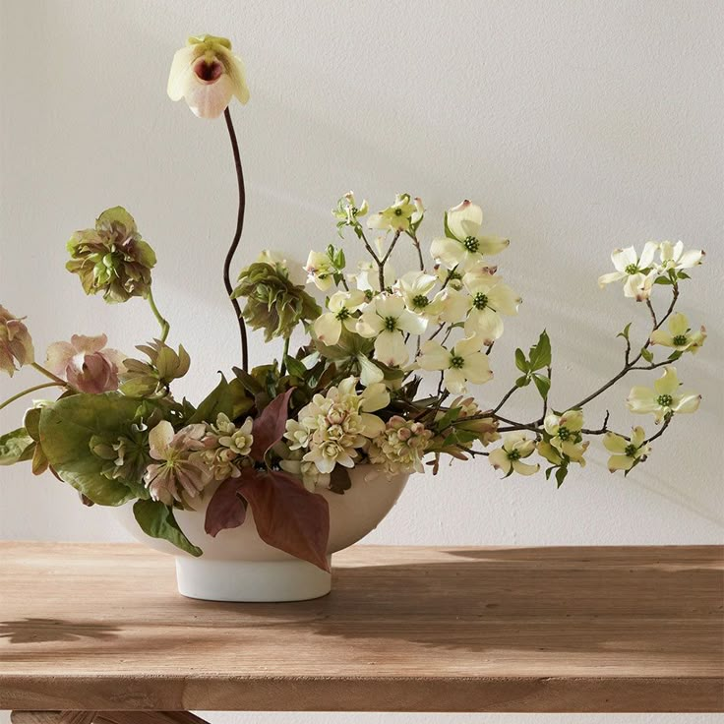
Prompt: From this photo, how wide is the green hellebore bloom at pixel [112, 258]? (Unit: m)
Response: 0.07 metres

Prompt: Along its longest axis, how long is the vase pedestal base? (Unit: m)
Response: 0.14 metres

Prompt: Could you tell me whether the green leaf at pixel [76, 443] would fit into a gap 0.04 metres wide?
Response: no

